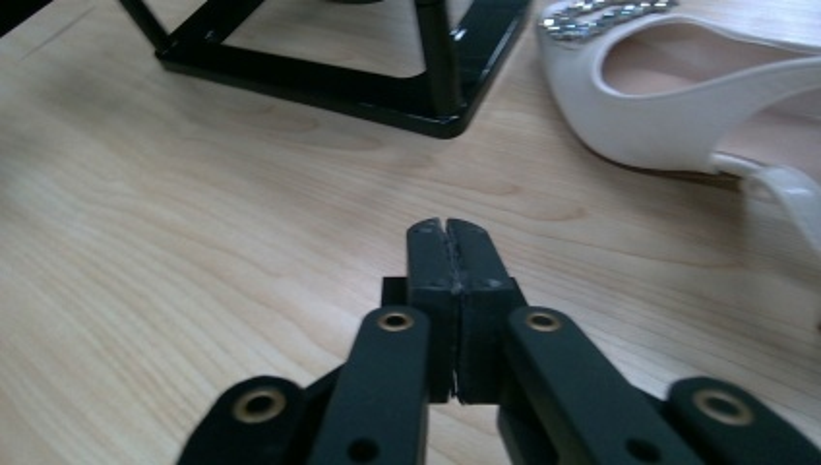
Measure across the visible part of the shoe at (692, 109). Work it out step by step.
True span ≈ 6.9 cm
Edge pixels: (665, 169), (728, 30)
Span in the image = √((728 - 665)² + (169 - 30)²) = 153 px
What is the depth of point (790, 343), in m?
0.155
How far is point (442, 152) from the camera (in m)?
0.237
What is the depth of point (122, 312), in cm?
22.2
